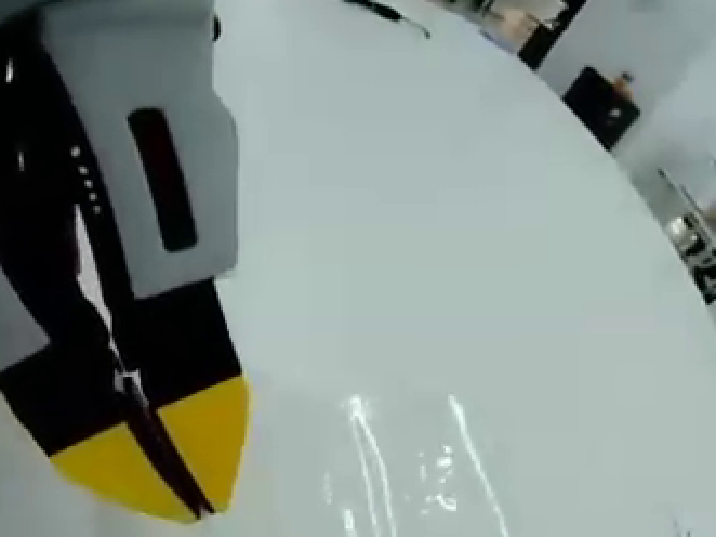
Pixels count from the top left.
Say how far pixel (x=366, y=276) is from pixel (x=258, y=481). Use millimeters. Roughly 160 mm.
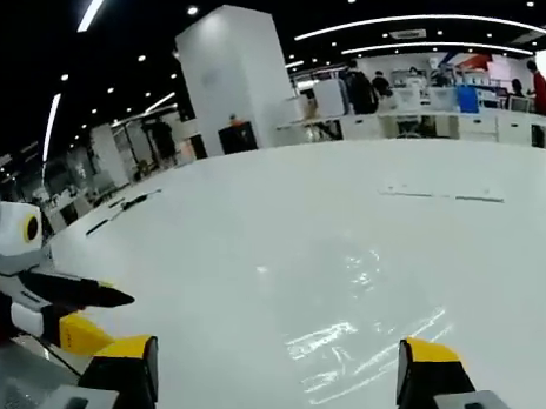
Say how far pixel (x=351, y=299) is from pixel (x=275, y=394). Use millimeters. Roughly 142 mm.
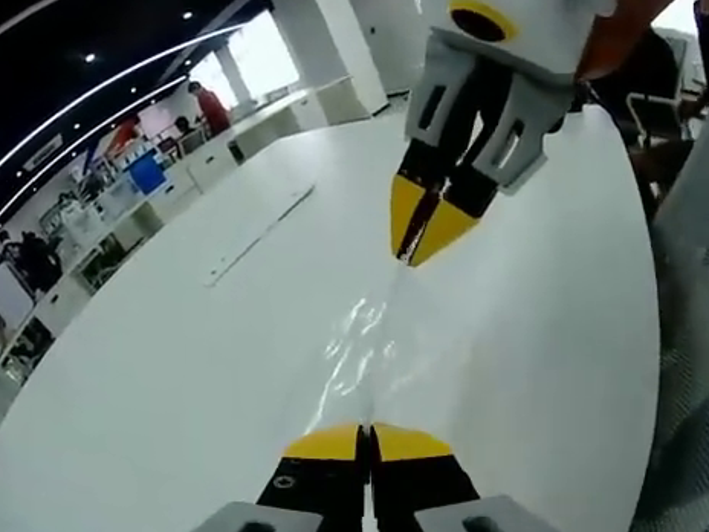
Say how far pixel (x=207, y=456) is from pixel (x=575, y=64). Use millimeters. Roughly 389 mm.
